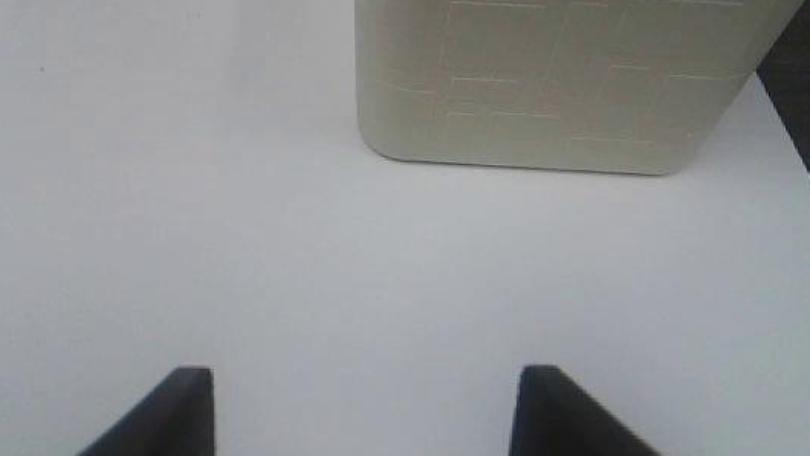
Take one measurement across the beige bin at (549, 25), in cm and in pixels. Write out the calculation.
True size ≈ 19.8 cm
Edges: (356, 29), (783, 29)
Size in pixels = 783 - 356 = 427 px
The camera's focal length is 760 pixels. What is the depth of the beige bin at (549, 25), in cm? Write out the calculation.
Distance from the camera = focal length × true size / size in pixels = 760 × 19.8 / 427 = 35.2 cm
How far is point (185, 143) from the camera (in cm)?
45.6
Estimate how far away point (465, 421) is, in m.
0.364
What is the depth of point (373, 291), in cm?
40.3
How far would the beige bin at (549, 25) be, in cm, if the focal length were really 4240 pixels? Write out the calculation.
Distance from the camera = focal length × true size / size in pixels = 4240 × 19.8 / 427 = 196.6 cm
